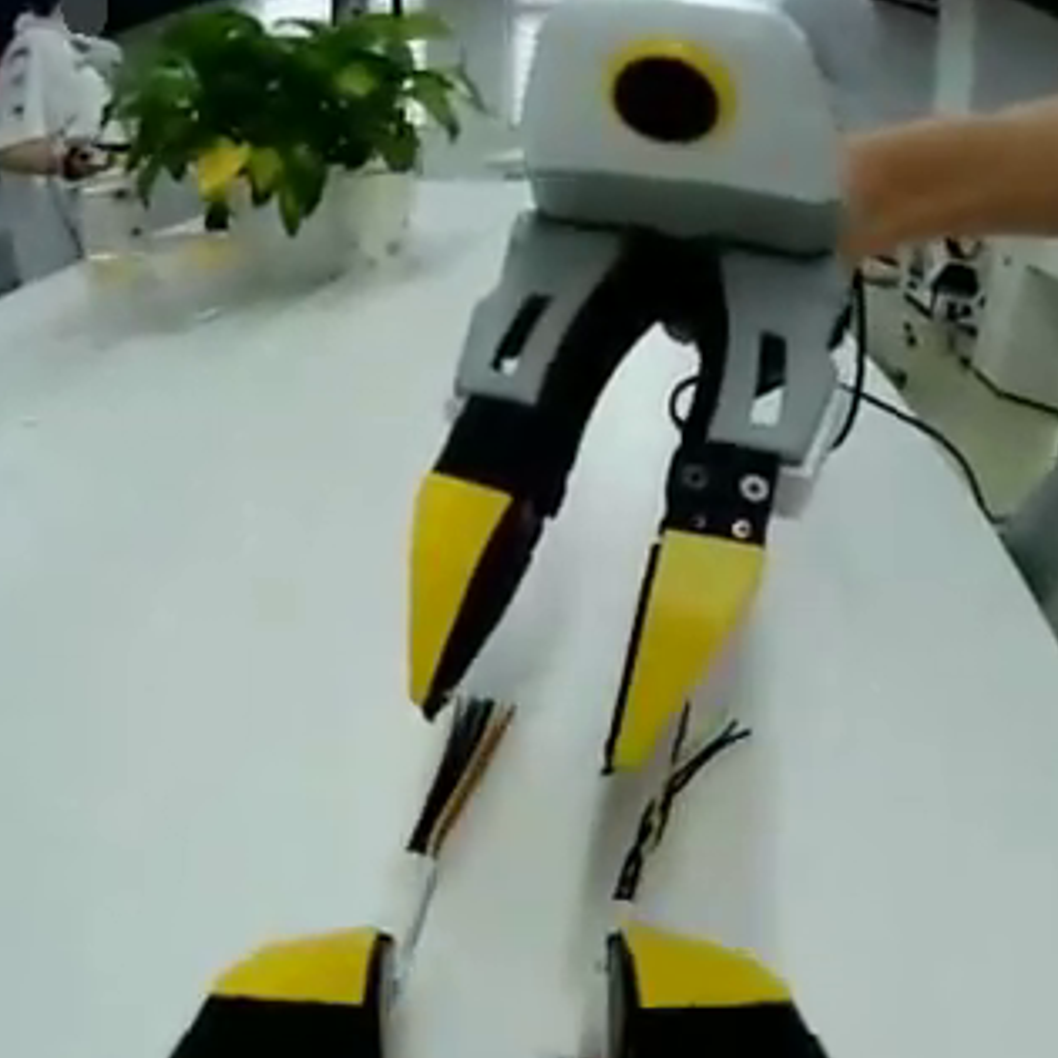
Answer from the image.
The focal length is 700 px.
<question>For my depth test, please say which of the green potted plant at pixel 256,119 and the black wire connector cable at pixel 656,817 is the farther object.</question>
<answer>From the camera's viewpoint, the farther of the green potted plant at pixel 256,119 and the black wire connector cable at pixel 656,817 is the green potted plant.</answer>
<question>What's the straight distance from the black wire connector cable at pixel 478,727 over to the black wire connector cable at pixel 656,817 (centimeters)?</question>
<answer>The actual distance between the black wire connector cable at pixel 478,727 and the black wire connector cable at pixel 656,817 is close to 6.0 centimeters.</answer>
